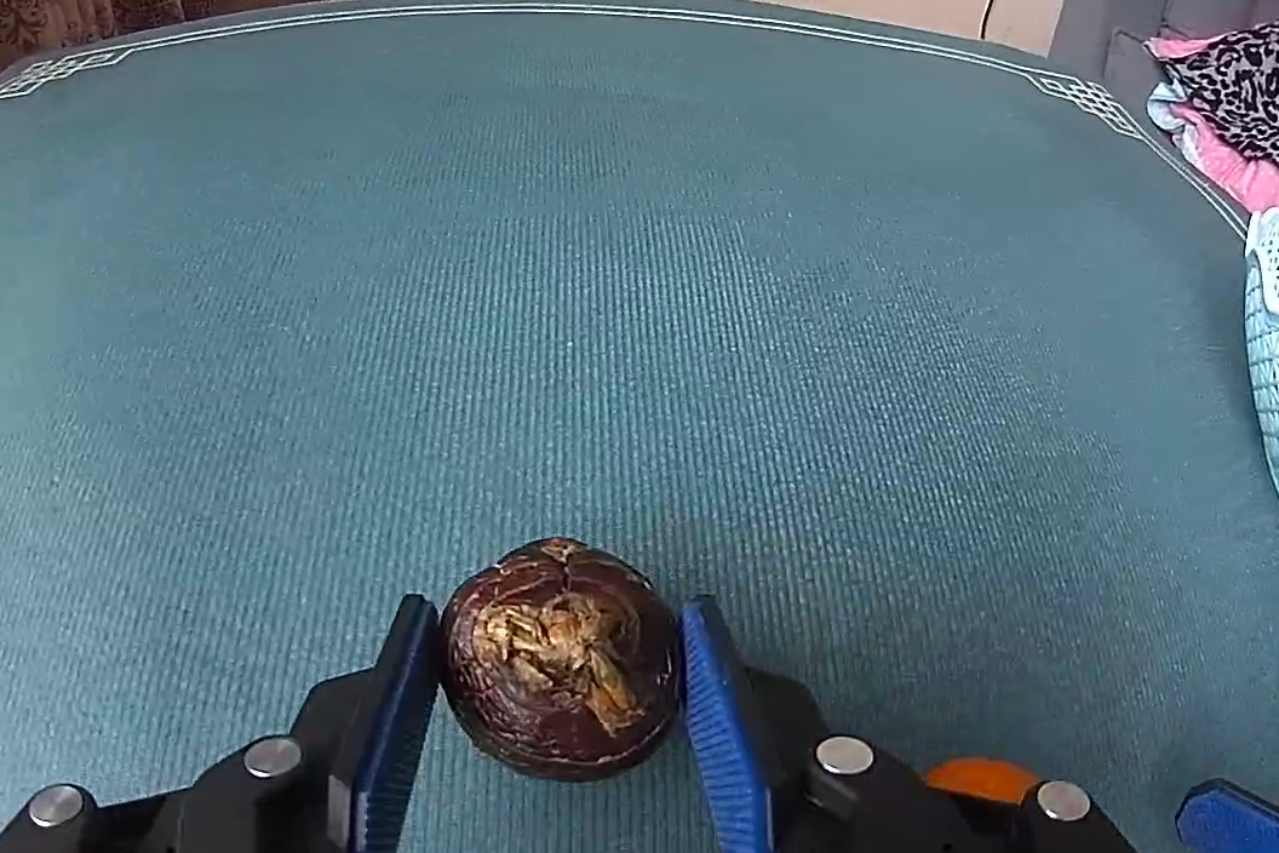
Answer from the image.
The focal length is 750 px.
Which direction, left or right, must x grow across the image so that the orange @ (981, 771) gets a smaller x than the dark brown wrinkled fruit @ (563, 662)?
Left.
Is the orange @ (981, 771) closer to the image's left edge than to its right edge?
No.
